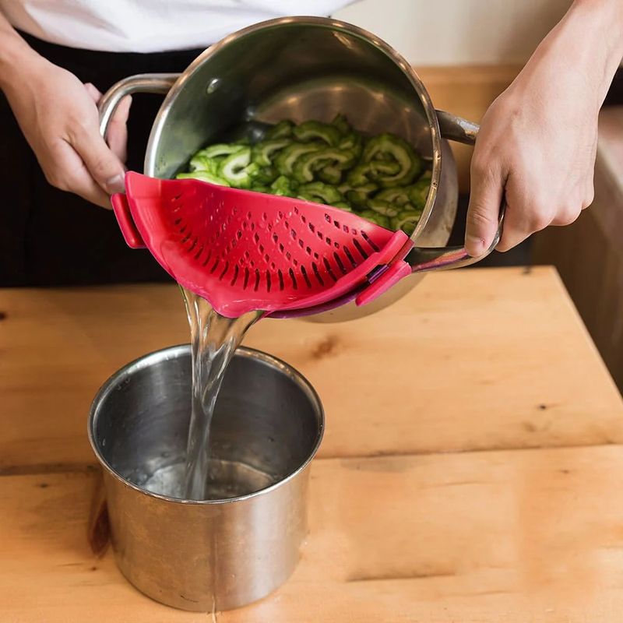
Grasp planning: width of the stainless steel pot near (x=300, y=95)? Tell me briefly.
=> Somewhere near 222 mm.
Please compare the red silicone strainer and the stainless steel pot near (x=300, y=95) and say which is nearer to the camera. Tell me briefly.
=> Looks like the red silicone strainer.
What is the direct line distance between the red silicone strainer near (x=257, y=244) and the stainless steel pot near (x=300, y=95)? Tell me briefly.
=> Estimated: 232 mm.
